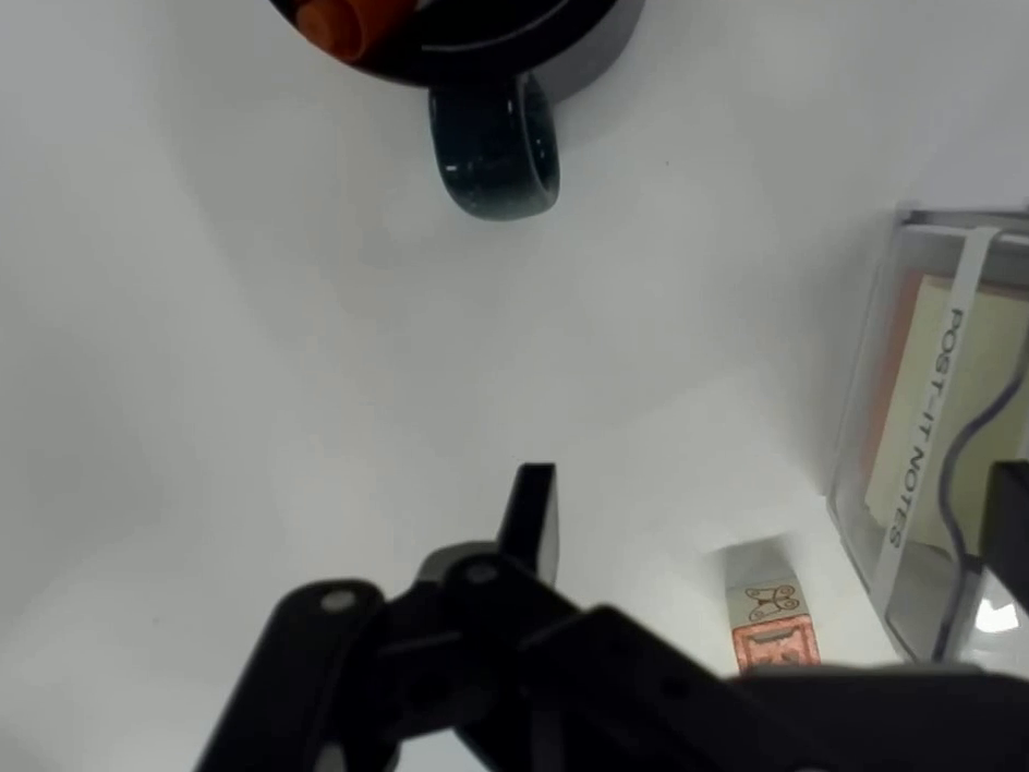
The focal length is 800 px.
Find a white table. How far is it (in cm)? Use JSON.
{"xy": [282, 423], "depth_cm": 31.5}
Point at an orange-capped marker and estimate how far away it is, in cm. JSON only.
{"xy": [353, 17], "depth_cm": 17.5}
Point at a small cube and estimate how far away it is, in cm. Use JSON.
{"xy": [774, 625], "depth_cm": 29.3}
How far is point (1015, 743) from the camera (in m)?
0.085
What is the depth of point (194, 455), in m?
0.320
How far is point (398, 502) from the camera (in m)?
0.322
